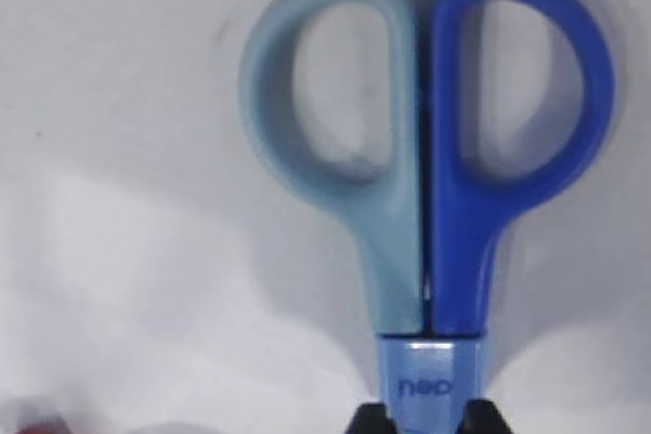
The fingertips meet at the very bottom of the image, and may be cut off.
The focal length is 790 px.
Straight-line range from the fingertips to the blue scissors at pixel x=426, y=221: 31 mm.
